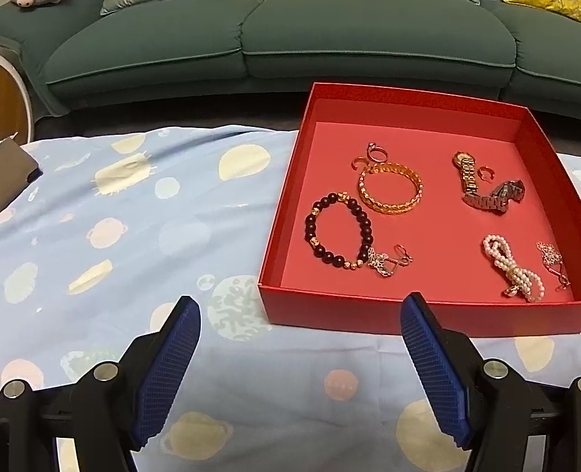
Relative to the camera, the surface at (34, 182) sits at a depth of 33.8cm.
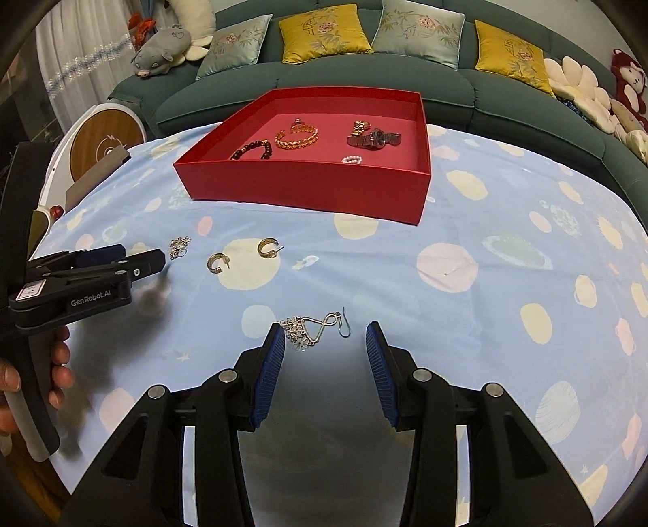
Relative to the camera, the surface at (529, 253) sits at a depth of 16.0cm.
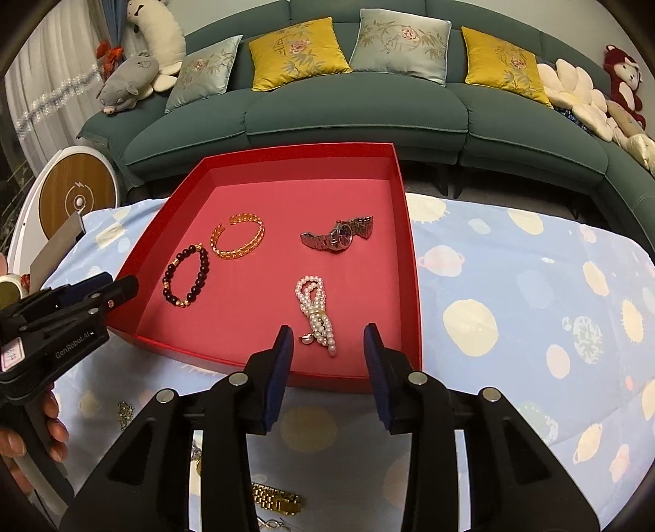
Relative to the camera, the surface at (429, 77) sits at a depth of 73.4cm.
